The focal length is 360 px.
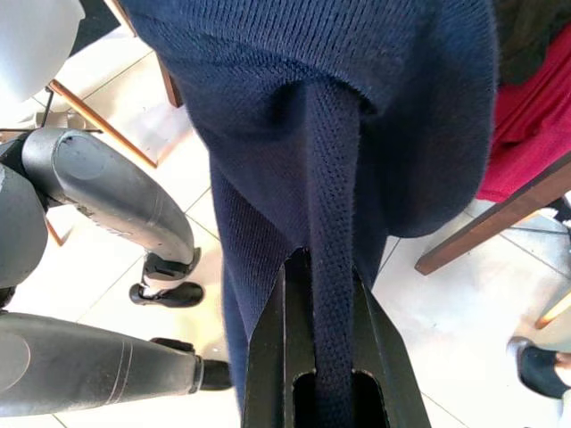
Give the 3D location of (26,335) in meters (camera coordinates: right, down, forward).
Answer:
(-0.218, 0.107, 0.299)

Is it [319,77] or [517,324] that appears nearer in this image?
[319,77]

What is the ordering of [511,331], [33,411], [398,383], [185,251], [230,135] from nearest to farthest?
[398,383], [230,135], [33,411], [185,251], [511,331]

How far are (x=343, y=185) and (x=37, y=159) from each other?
416mm

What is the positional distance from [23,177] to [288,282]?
38.2 centimetres

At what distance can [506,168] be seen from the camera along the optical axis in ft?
1.574

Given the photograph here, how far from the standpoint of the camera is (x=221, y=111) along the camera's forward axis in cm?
9.7

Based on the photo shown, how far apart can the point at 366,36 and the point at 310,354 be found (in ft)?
0.196

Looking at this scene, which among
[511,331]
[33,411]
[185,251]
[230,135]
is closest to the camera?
[230,135]

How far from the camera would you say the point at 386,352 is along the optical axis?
66mm

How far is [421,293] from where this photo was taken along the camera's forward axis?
33.78 inches

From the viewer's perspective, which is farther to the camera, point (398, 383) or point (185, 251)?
point (185, 251)

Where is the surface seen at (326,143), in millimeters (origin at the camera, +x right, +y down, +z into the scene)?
(7, -12, 64)

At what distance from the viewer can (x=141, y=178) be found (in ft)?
1.519

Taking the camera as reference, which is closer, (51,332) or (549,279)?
(51,332)

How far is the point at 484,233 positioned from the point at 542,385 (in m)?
0.378

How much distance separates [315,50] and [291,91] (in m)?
0.012

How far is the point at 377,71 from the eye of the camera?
0.073 metres

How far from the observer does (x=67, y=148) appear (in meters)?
0.393

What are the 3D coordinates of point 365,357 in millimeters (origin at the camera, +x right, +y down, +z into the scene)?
(14, 27, 64)

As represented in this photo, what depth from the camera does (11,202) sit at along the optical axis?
0.318m

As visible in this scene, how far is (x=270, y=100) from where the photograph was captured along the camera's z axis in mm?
84
